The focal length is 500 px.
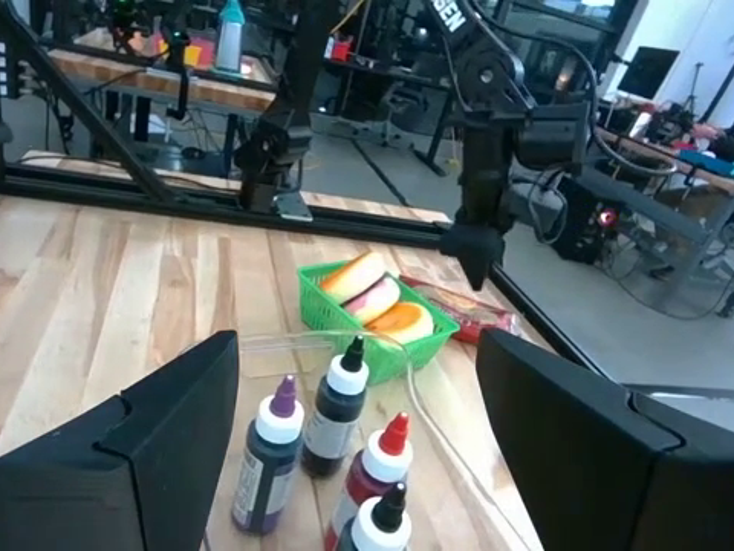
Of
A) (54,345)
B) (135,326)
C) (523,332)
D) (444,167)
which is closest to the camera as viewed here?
(54,345)

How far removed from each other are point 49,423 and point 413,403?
1.032 feet

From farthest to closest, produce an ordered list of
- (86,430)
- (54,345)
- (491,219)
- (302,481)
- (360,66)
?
(360,66) > (491,219) > (54,345) > (302,481) > (86,430)

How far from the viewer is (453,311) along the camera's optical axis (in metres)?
0.65

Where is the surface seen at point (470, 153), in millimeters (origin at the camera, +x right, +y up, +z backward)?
(115, 137, -572)

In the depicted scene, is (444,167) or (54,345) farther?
(444,167)

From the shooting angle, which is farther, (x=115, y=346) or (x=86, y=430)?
(x=115, y=346)

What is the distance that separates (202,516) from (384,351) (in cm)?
39.9

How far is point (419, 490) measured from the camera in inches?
15.79

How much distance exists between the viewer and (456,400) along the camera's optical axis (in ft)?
1.69

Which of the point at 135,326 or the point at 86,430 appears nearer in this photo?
the point at 86,430

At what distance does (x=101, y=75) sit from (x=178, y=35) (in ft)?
1.04

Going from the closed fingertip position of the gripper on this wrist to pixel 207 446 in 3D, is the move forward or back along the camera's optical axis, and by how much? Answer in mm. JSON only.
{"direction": "back", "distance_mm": 27}

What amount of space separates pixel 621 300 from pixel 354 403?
327.0 centimetres

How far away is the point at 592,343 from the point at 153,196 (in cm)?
243.4

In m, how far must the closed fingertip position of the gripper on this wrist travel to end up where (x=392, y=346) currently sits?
0.37

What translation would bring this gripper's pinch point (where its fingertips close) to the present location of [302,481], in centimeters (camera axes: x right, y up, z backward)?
(-5.0, -13.8, -26.5)

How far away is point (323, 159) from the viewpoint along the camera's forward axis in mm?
4043

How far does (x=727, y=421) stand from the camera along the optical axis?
7.565 feet

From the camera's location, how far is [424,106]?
4.94 meters

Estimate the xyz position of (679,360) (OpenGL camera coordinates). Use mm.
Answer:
(1608, -438, -2707)

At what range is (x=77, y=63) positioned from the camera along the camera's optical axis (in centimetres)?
140.8

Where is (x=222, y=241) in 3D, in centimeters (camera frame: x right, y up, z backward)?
(-19.9, 4.7, -67.0)

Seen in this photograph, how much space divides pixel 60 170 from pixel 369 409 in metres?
0.56

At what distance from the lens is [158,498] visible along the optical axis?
0.211ft

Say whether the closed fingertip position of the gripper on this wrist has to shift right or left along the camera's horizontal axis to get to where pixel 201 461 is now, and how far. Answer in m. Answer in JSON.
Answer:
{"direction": "left", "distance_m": 0.028}

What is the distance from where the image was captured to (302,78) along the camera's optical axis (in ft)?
2.12
